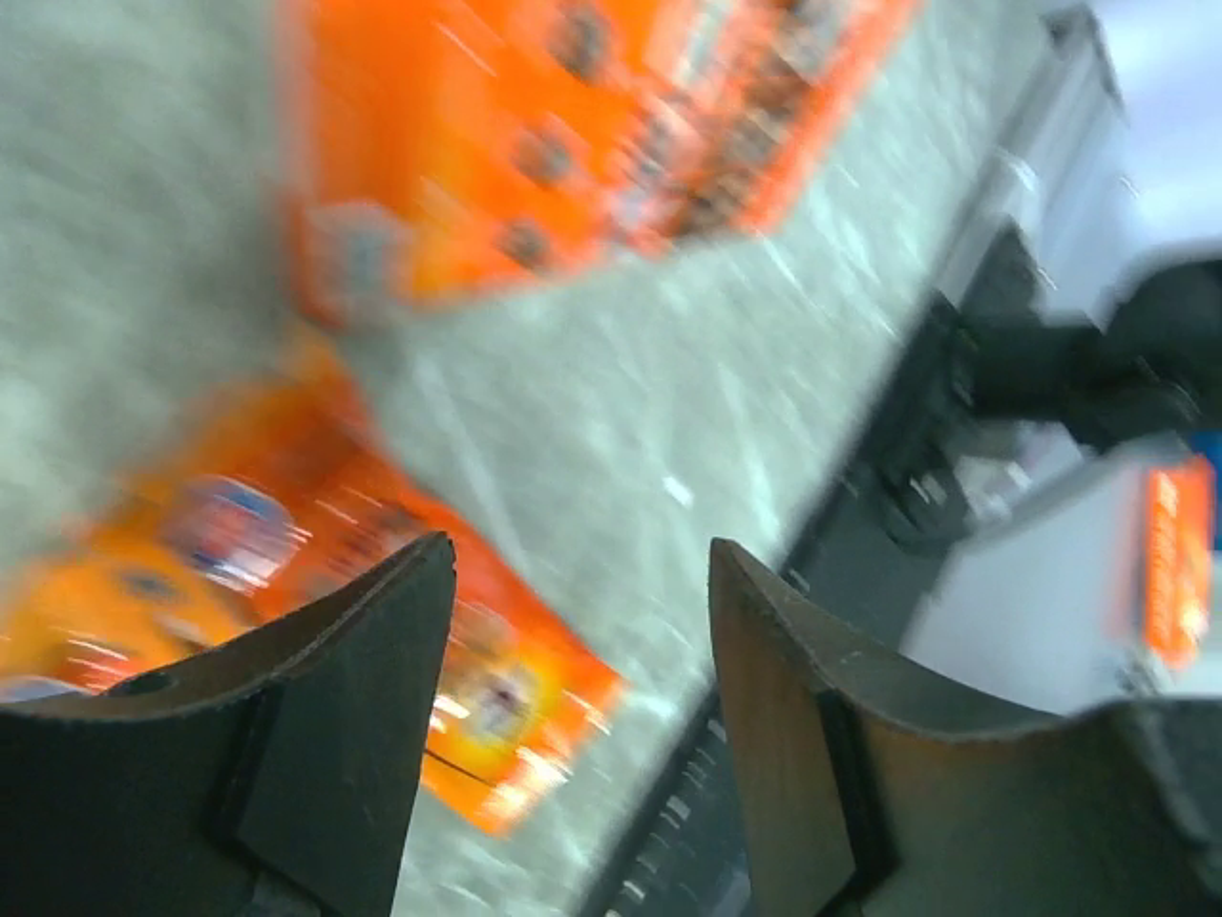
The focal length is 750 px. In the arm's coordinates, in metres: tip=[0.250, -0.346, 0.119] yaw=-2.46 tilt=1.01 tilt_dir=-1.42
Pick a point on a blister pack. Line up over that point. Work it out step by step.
Blister pack: pixel (287, 574)
Where the gripper would land: (404, 507)
Error right in the image ≈ -0.033 m
Error up in the image ≈ -0.016 m
Image right, in the arm's axes = (cos(yaw), sin(yaw)) = (cos(-2.46), sin(-2.46)) = (-0.777, -0.630)
Image up, in the arm's axes = (-sin(yaw), cos(yaw)) = (0.630, -0.777)
Move = error right × image right + error up × image up = -0.033 × (-0.777, -0.630) + (-0.016) × (0.630, -0.777) = (0.016, 0.033) m
Goal = tip + move = (0.250, -0.346) + (0.016, 0.033) = (0.266, -0.313) m
Distance to move = √(0.016² + 0.033²) = 0.037 m
Lined up before the move (within 0.02 m)? 0.037 ≥ 0.02, so no
